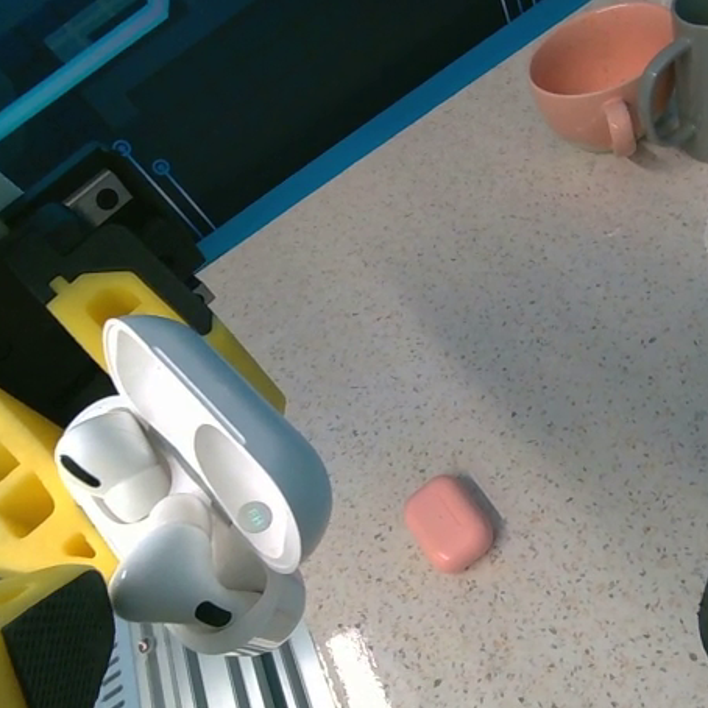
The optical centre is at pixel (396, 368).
The camera defines the axes x right, y down, z forward. What's the position of the white earbud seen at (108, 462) relative to it in millimetres?
[-52, 17, 109]

Determine the 3D coordinates of the pink mug in the camera frame, defined as x right, y down, z forward, and express them in millimetres.
[166, -261, 529]

